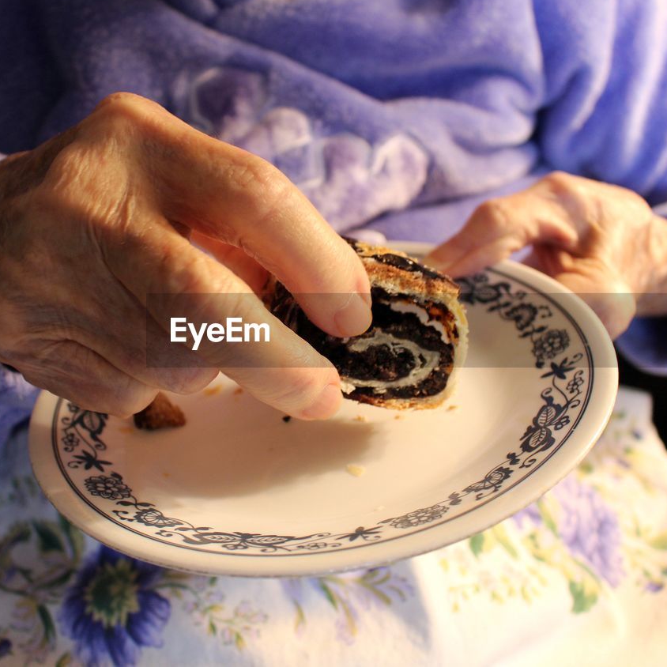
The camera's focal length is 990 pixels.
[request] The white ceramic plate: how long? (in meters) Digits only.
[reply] 0.190
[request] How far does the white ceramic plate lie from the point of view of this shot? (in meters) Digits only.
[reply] 0.346
